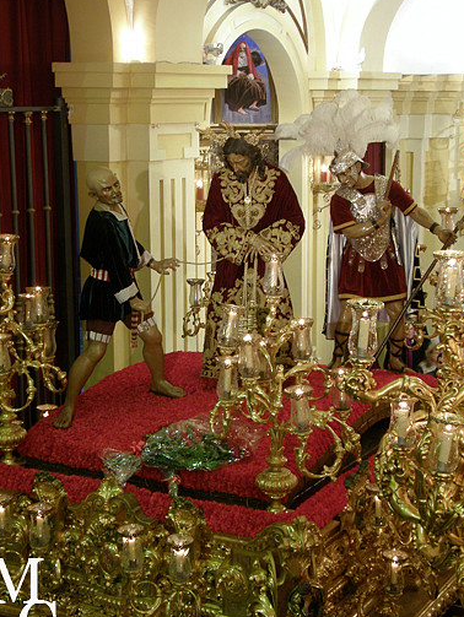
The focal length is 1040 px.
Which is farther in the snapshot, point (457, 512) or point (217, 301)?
point (217, 301)

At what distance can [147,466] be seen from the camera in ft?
19.0

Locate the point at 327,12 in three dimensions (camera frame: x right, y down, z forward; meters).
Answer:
(1.03, -3.20, 11.24)

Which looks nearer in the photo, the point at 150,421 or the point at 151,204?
the point at 150,421

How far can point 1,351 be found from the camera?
5.69m

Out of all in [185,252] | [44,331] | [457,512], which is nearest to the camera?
[457,512]

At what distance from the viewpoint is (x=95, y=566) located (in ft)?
17.1

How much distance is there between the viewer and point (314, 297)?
11848 millimetres

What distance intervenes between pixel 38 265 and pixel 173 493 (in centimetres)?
305

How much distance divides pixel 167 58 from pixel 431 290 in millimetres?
6179

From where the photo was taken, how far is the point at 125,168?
7831 millimetres

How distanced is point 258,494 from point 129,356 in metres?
2.89

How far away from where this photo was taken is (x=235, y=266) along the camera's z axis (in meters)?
7.02

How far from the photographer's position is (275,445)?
16.4 ft

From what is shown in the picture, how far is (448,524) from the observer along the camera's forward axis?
3470mm

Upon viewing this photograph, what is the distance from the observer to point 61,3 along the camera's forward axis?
7.59 metres

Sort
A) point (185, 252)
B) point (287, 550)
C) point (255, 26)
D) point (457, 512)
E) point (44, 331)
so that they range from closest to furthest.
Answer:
point (457, 512), point (287, 550), point (44, 331), point (185, 252), point (255, 26)

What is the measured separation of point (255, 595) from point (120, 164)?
3.92m

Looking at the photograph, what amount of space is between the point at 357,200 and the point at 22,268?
244 centimetres

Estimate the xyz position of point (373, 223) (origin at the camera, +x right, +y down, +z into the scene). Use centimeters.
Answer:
(98, -59, 720)

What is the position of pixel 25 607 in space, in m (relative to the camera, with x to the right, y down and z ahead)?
(-1.05, 1.51, 5.31)

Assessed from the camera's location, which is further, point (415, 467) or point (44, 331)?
point (44, 331)

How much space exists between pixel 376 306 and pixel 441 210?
334 cm
